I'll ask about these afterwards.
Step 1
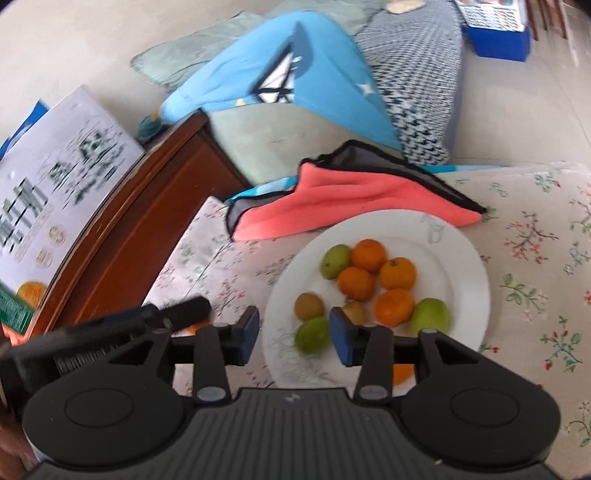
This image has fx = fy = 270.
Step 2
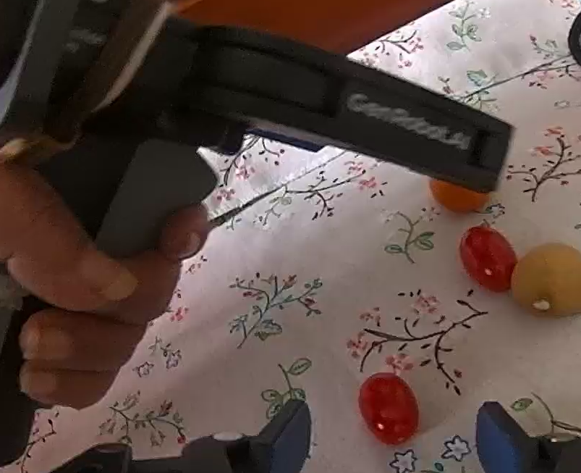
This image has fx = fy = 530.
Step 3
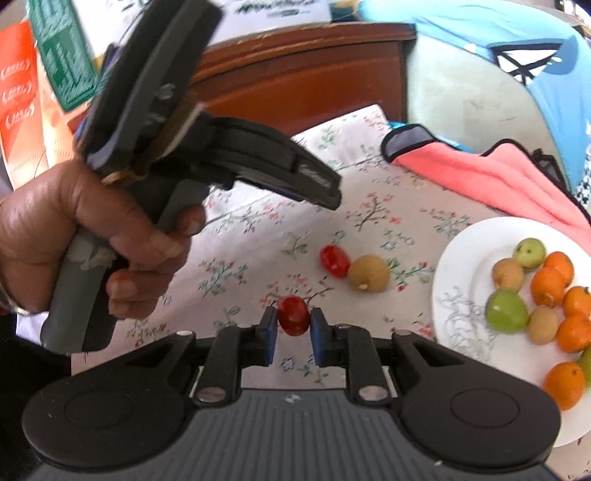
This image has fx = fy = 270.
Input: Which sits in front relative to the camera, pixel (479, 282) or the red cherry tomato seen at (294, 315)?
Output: red cherry tomato seen at (294, 315)
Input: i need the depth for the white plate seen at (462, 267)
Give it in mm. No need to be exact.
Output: 181
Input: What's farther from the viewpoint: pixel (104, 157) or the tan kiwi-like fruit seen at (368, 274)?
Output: tan kiwi-like fruit seen at (368, 274)
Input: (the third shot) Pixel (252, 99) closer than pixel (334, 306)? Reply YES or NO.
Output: NO
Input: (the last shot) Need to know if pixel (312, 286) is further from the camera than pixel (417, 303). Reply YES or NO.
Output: YES
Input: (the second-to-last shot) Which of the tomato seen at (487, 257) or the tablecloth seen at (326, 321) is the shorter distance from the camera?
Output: tomato
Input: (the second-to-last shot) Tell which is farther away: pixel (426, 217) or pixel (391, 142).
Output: pixel (426, 217)
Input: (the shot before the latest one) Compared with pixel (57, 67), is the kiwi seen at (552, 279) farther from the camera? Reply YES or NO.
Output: YES
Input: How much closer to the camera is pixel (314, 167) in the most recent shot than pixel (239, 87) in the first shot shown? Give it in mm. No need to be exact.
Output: 219
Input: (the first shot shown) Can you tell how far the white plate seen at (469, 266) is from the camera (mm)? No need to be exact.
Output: 183
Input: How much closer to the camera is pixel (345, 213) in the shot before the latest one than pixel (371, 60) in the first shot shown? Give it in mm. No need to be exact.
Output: 224
